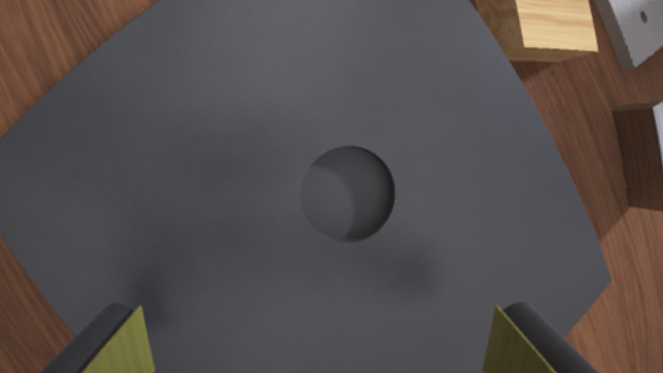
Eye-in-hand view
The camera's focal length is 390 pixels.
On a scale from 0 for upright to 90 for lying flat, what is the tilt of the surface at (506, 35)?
0 deg
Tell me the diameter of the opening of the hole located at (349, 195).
3 centimeters
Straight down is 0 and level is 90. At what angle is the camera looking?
13 deg
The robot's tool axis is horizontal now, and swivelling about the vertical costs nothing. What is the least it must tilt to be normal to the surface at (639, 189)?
0 deg
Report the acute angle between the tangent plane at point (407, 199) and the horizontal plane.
0 deg
